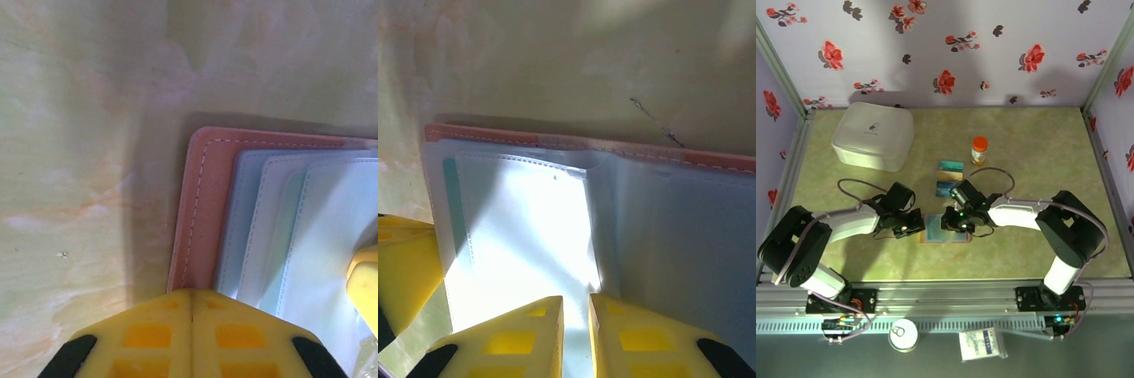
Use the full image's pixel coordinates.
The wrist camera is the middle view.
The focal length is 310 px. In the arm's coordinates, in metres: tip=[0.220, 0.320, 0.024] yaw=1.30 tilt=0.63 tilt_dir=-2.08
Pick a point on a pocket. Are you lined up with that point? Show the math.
Pocket: pixel (530, 228)
Spot straight below the gripper: (584, 302)
Gap right in the picture ≈ -0.019 m
Gap up in the picture ≈ 0.022 m
Picture right, in the arm's axes = (cos(yaw), sin(yaw)) = (cos(1.30), sin(1.30)) = (0.267, 0.964)
Picture up, in the arm's axes = (-sin(yaw), cos(yaw)) = (-0.964, 0.267)
Move = gap right * picture right + gap up * picture up = -0.019 * (0.267, 0.964) + 0.022 * (-0.964, 0.267) = (-0.026, -0.012) m
Target = tip + move = (0.220, 0.320) + (-0.026, -0.012) = (0.194, 0.308) m
Length of the move = sqrt((-0.026)^2 + (-0.012)^2) = 0.029 m
Lined up (within 0.02 m)? 0.029 >= 0.02, so no
